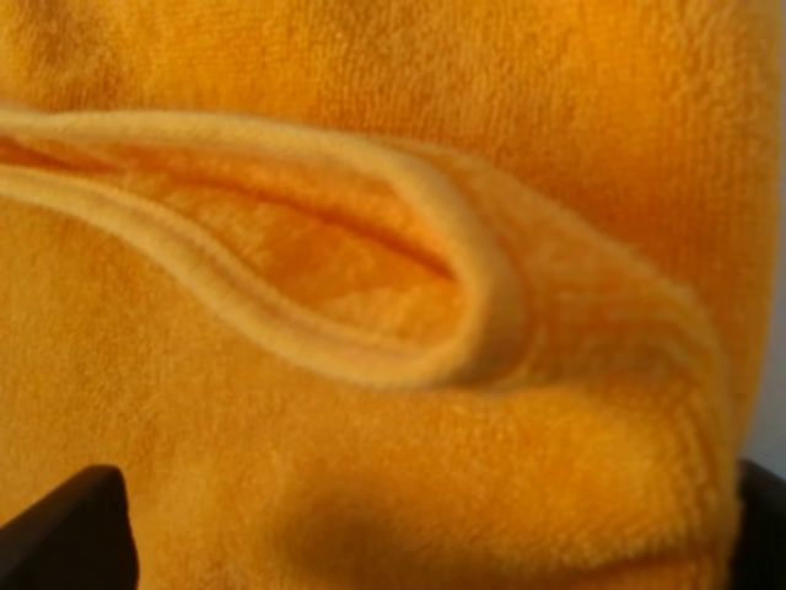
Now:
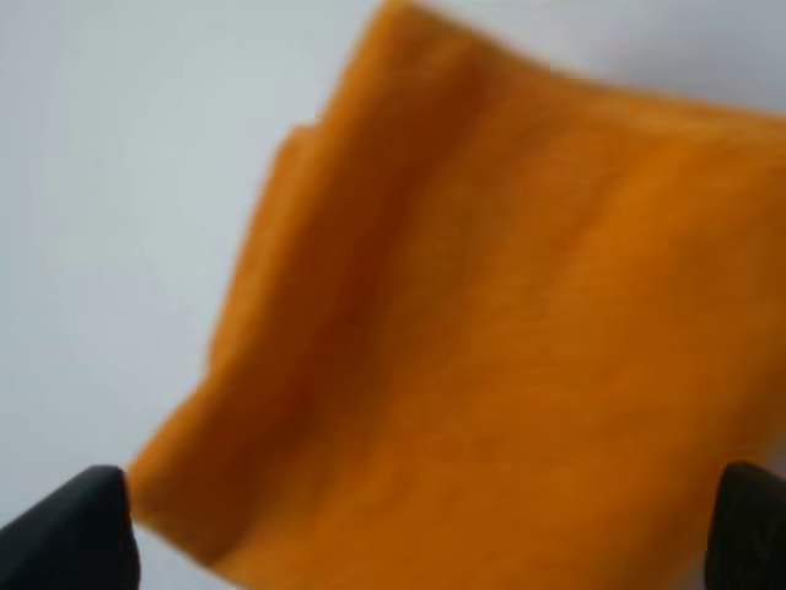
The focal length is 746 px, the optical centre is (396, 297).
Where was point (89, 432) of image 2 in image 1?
out of view
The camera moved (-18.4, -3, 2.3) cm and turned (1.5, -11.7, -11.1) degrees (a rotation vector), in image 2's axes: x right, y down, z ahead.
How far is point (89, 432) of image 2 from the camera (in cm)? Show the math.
Same point in image 1: out of view, so can't triangulate
Depth by eye ≈ 38.9 cm
